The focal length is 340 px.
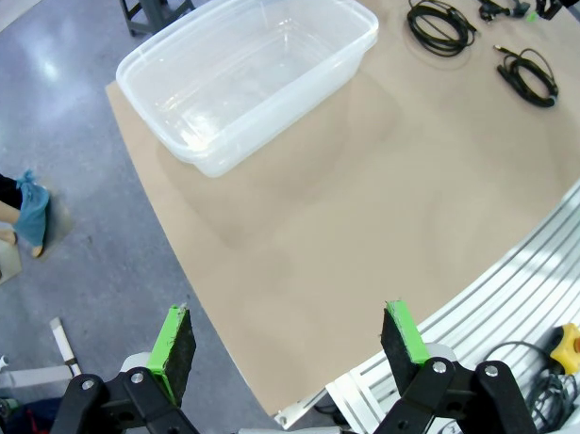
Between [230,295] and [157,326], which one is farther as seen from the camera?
[157,326]

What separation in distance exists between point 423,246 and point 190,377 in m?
1.126

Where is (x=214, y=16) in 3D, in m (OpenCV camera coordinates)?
(-0.112, -0.301, 0.443)

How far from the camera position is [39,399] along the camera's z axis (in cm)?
113.6

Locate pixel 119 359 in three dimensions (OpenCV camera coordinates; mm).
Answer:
(-721, 598, 1232)

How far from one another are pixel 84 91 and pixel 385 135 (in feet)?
6.125

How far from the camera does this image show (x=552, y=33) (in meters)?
0.580

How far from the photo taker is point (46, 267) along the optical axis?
1.352 meters

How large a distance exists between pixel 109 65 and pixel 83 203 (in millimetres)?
873

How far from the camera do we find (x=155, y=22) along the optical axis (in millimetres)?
1561

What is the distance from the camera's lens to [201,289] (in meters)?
0.423

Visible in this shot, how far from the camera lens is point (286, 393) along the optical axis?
384mm

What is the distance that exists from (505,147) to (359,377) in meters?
0.458

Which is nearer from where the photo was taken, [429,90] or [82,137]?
[429,90]

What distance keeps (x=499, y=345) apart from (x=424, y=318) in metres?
0.267

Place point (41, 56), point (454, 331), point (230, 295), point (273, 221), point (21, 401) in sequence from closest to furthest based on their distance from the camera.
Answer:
point (230, 295) → point (273, 221) → point (454, 331) → point (21, 401) → point (41, 56)

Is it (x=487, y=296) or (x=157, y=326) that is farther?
(x=157, y=326)

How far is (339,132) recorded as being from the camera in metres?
0.487

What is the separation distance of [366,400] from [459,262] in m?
0.282

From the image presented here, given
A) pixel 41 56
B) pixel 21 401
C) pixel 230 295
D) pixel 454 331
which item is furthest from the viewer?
pixel 41 56

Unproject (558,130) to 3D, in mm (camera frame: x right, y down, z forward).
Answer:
(513, -169, 493)

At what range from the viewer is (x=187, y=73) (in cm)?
48.5

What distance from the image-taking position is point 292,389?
1.264ft
